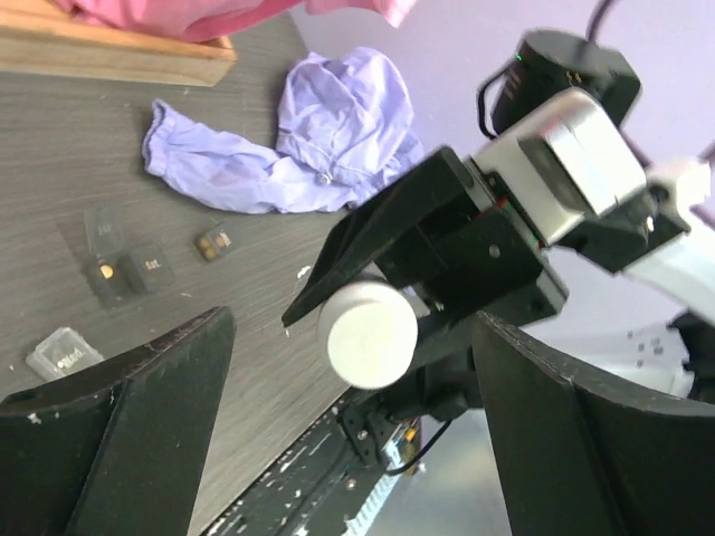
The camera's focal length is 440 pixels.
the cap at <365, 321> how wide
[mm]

Approximately 49 mm.

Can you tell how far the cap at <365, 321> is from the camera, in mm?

Roughly 191 mm from the viewpoint.

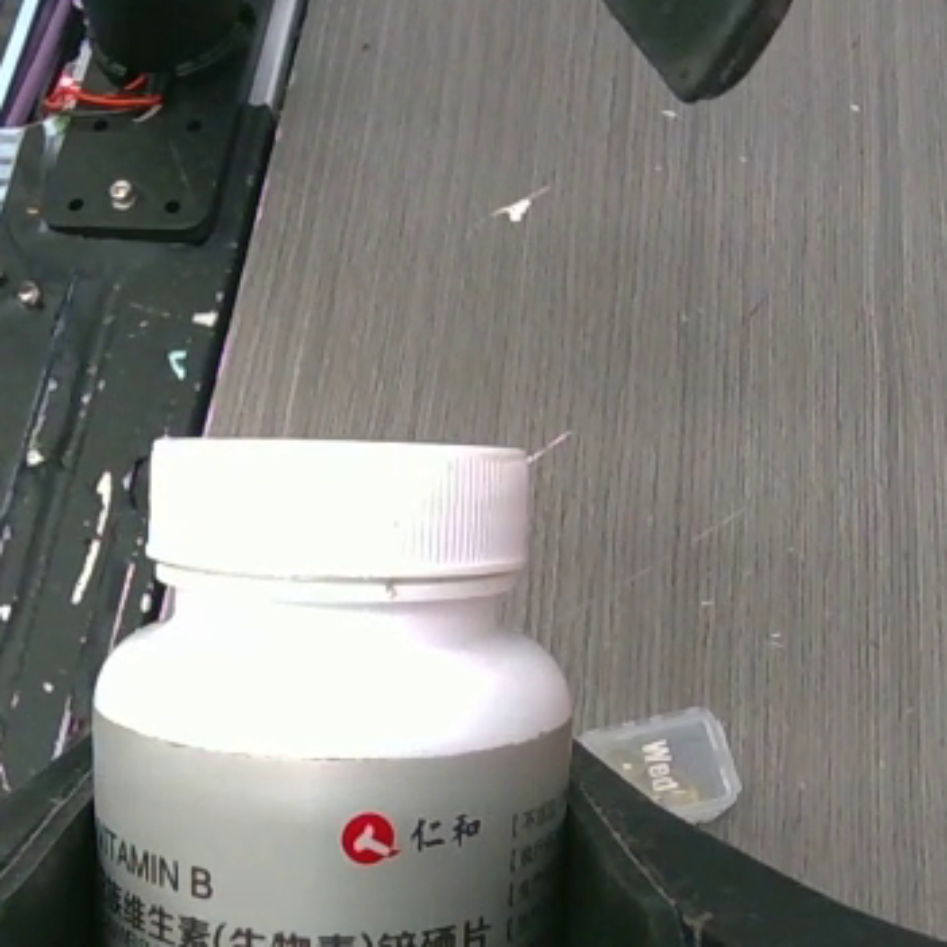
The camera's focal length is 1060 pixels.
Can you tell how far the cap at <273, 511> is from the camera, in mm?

Roughly 93 mm from the viewpoint.

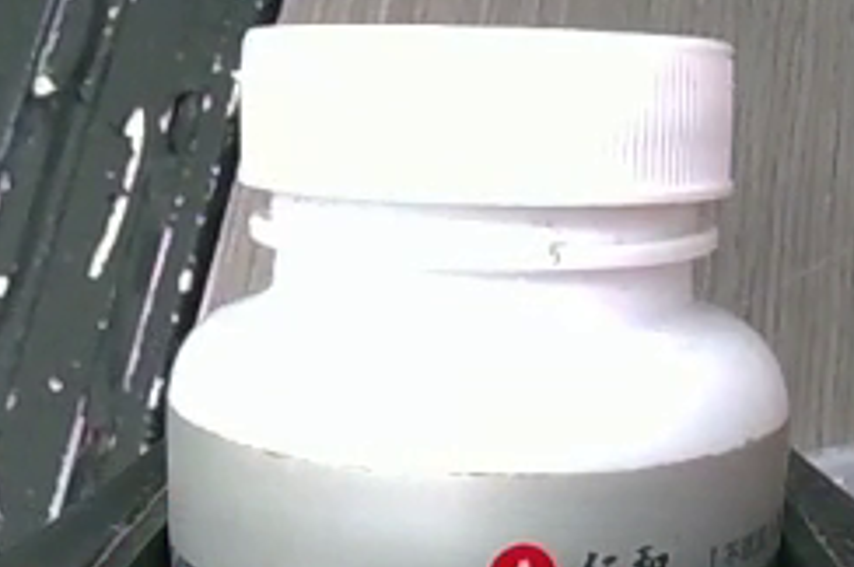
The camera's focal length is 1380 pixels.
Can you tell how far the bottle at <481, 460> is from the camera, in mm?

Roughly 90 mm from the viewpoint.

